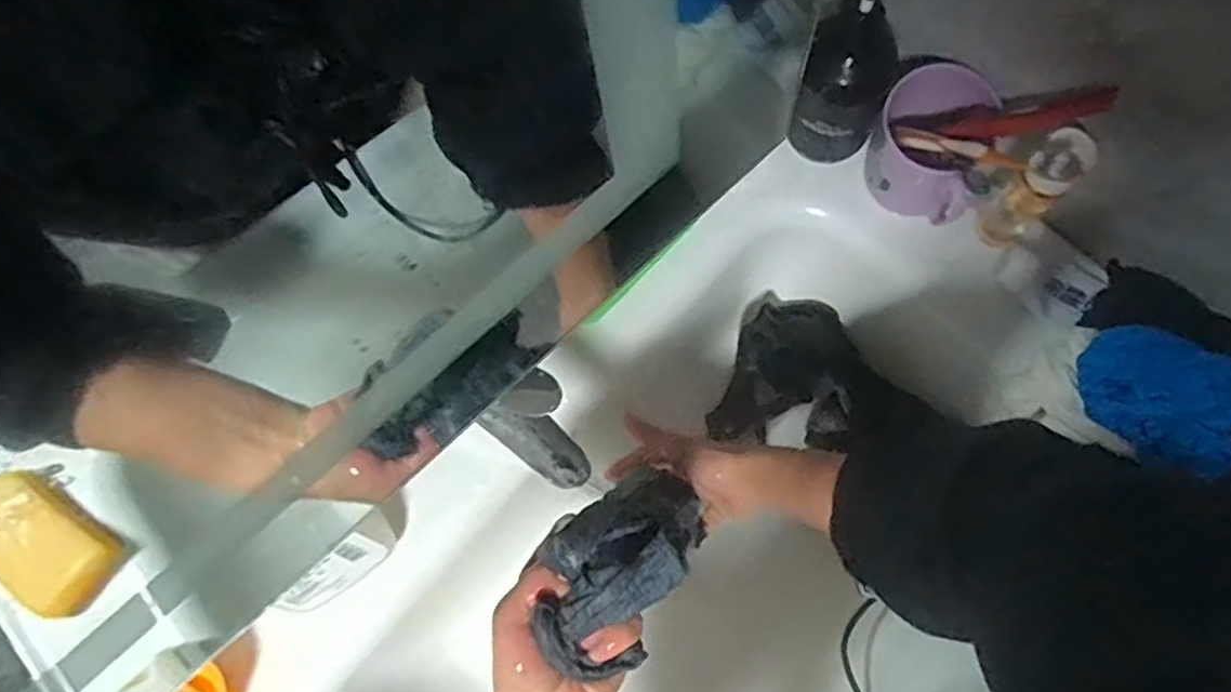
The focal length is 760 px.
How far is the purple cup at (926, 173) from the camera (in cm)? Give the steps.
Edge pixels: (953, 59), (903, 216)
True span ≈ 13.0 cm
Span in the image = sqrt((953 - 903)^2 + (216 - 59)^2) = 165 px
Distance from the camera = focal length * true span / span in the image = 760 * 13.0 / 165 = 59.9 cm
